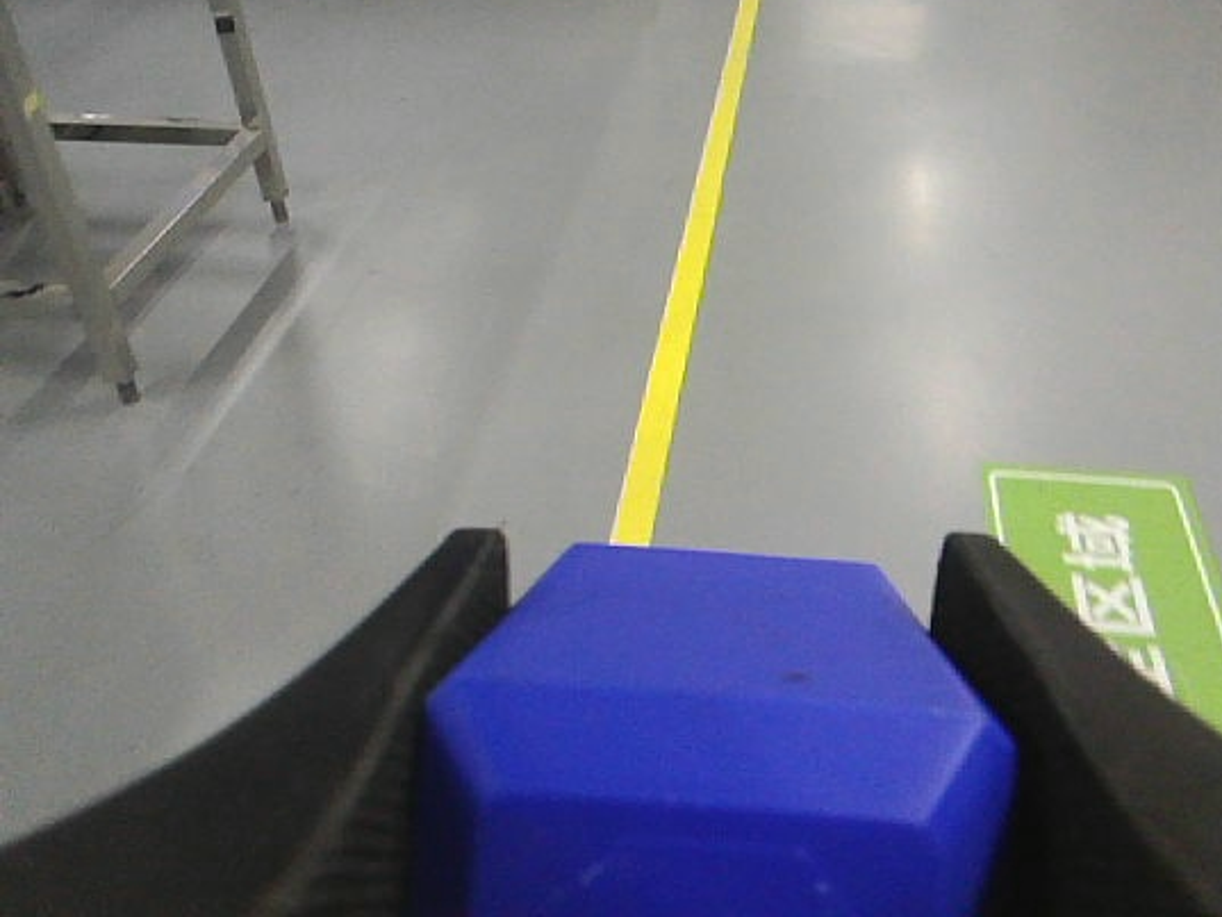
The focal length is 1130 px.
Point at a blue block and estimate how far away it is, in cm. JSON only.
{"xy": [686, 733], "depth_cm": 9.0}
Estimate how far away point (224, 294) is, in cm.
197.6
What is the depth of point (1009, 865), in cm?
9.0
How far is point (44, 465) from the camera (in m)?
1.621
